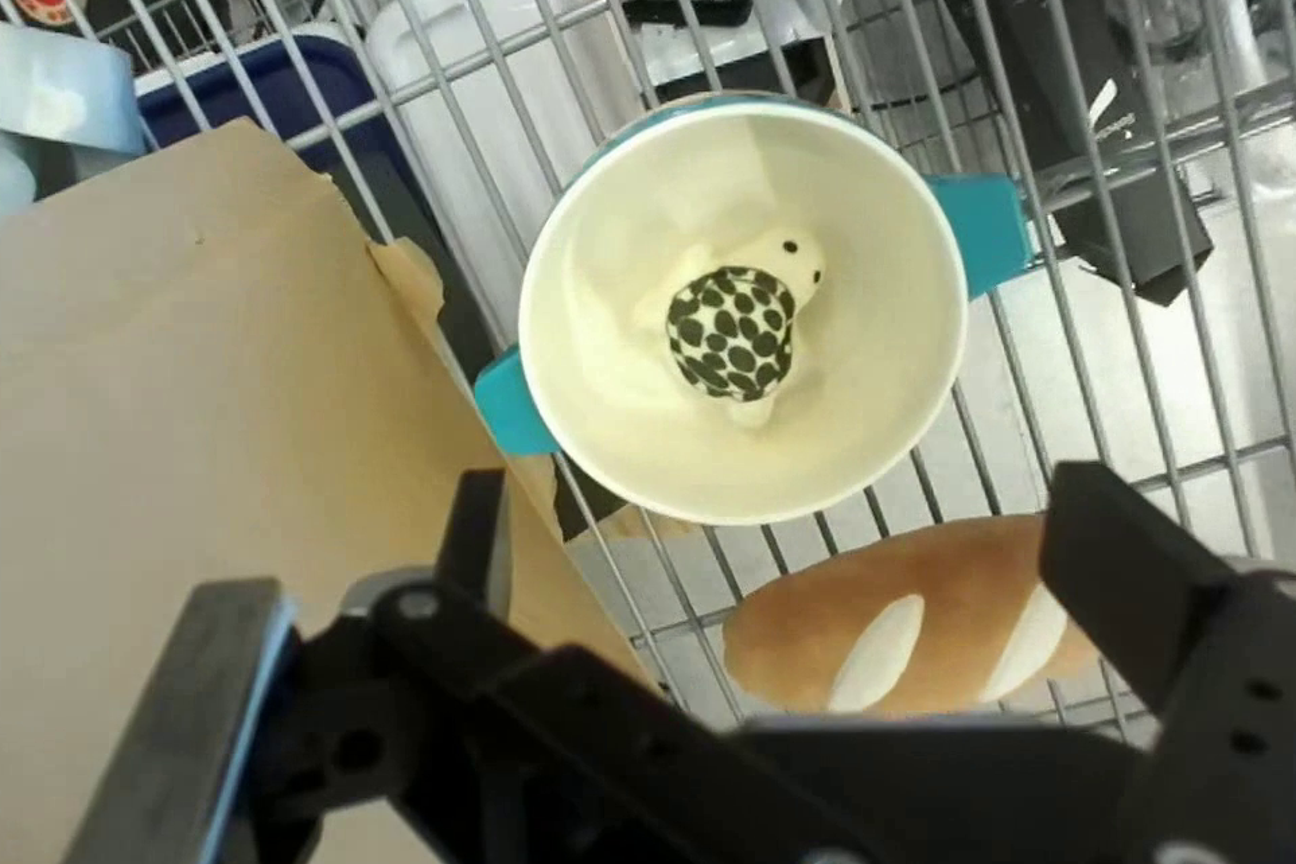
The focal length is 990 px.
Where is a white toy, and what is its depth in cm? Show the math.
Pixel: (720, 306)
Edge pixels: (687, 381), (807, 233)
Size in the image = sqrt((807 - 687)^2 + (381 - 233)^2) = 191 px
Real size: about 6.3 cm
Depth = focal length * real size / size in the image = 990 * 6.3 / 191 = 32.7 cm
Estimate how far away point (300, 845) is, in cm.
10.8
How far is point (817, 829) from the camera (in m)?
0.072
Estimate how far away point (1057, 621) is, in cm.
38.4
